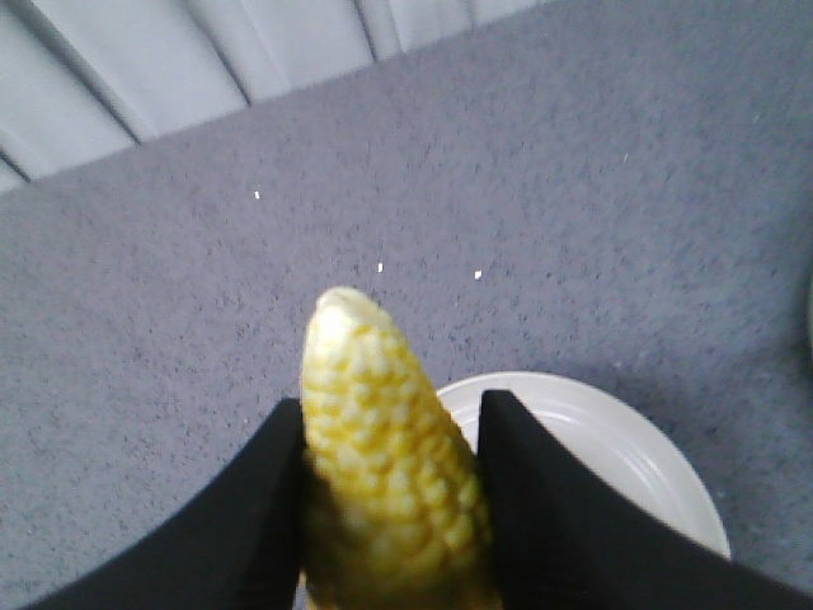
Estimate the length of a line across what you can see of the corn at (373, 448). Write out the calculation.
Actual size ≈ 2.8 cm
Endpoints: (306, 450), (468, 447)
Apparent size = √((468 - 306)² + (450 - 447)²) = 162 px
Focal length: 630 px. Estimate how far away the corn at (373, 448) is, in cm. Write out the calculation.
Depth = focal length × actual size / apparent size = 630 × 2.8 / 162 = 10.9 cm
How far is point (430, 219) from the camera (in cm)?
48.3
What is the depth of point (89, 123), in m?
0.59
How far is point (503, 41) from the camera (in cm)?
55.6
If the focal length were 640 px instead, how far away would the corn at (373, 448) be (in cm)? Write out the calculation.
Depth = focal length × actual size / apparent size = 640 × 2.8 / 162 = 11.1 cm
